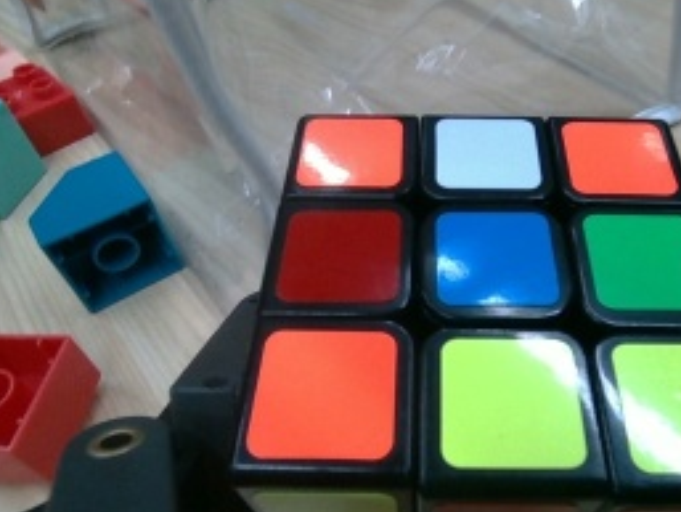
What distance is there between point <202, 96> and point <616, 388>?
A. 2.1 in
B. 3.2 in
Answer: B
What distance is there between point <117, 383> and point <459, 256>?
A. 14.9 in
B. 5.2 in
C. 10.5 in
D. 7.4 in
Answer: B
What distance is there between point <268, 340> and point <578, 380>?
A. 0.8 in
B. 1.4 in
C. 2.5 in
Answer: B
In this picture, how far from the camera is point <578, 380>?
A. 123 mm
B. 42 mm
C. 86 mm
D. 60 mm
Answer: D
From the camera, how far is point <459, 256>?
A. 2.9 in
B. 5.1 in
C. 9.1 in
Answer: A
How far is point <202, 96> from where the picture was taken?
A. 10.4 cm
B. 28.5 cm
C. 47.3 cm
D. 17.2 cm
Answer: A
